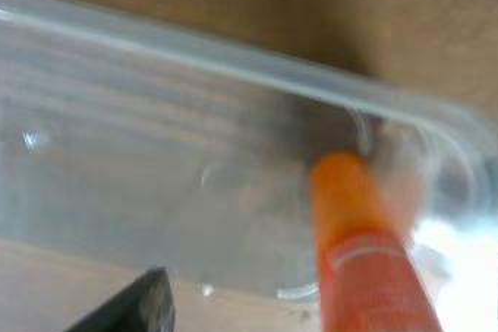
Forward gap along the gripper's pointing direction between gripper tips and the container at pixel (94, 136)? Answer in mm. Around 116 millimetres forward.
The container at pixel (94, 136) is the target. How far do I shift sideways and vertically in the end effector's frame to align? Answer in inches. Go 3.9 inches to the left and 0.9 inches down.
